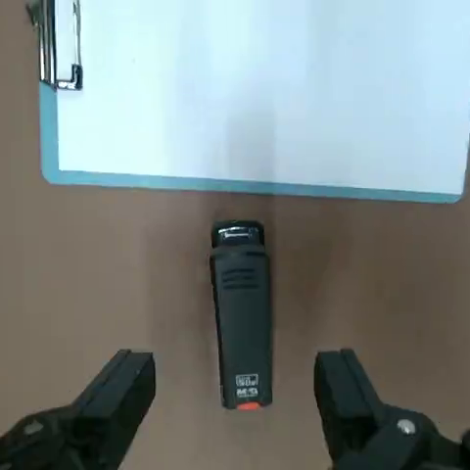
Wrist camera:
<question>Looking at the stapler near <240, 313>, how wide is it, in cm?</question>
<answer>3 centimeters</answer>
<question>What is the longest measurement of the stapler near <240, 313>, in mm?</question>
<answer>123 millimeters</answer>
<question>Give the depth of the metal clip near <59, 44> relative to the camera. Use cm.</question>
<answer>25 centimeters</answer>
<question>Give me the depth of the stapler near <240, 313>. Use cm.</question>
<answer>21 centimeters</answer>
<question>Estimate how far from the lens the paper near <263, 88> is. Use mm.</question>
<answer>266 millimeters</answer>
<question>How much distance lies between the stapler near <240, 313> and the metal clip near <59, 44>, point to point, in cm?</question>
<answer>21 centimeters</answer>
